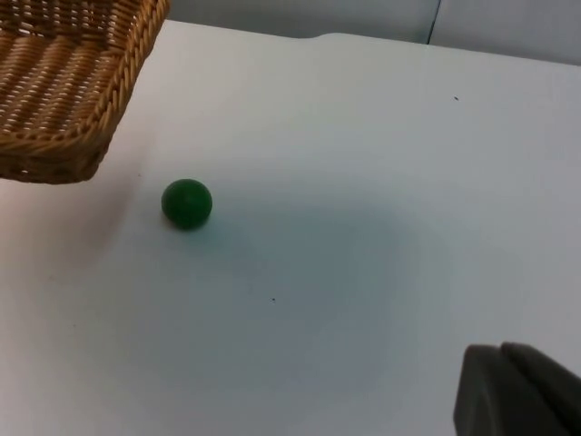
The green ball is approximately 4.3 cm in width.
